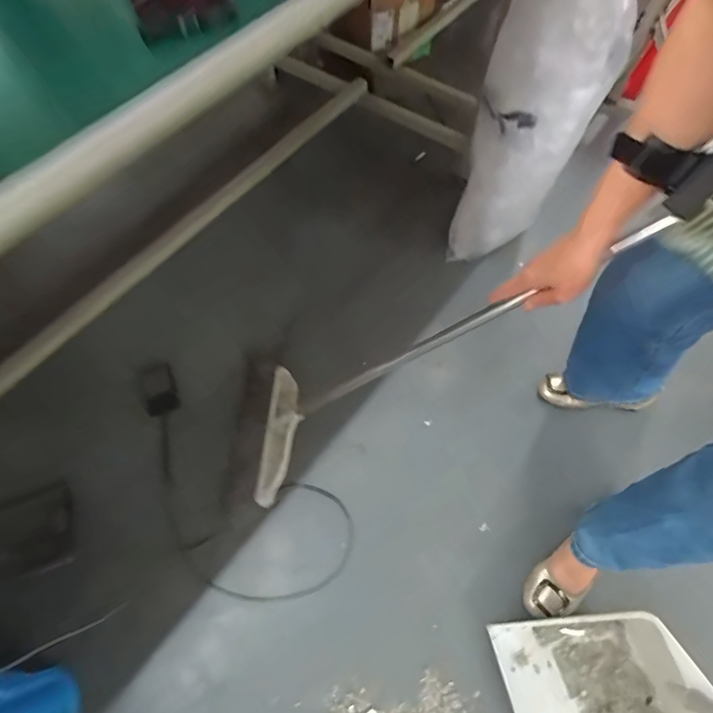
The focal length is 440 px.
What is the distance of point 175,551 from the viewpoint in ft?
2.836

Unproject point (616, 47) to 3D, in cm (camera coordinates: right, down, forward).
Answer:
(46.0, -54.6, 77.8)

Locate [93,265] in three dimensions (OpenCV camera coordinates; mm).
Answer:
(-667, -231, 1117)

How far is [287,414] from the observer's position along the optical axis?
90.9 cm

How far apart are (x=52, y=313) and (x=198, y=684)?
94.5cm

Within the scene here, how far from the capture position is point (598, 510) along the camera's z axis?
2.495 ft

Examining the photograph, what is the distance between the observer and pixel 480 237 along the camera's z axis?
110.3 centimetres

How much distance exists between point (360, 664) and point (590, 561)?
1.486ft

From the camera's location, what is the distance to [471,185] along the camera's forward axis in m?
1.053

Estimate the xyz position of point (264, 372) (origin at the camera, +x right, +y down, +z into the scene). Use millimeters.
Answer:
(-208, 37, 992)

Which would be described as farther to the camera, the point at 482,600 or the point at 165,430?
the point at 165,430

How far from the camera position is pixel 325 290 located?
1.308 m

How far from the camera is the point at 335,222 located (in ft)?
4.201

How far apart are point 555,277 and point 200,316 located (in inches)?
39.87

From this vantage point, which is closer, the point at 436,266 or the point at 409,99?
the point at 436,266

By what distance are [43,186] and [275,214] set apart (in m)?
0.929

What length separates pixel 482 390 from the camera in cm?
101.2

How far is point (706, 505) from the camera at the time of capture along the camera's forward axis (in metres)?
0.543

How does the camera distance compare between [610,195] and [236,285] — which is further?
[236,285]

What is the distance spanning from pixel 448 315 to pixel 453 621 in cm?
67.9

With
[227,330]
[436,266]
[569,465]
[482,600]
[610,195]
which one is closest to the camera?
[610,195]

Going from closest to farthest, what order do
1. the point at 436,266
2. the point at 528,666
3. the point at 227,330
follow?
1. the point at 528,666
2. the point at 436,266
3. the point at 227,330

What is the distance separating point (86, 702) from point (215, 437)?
51.9cm
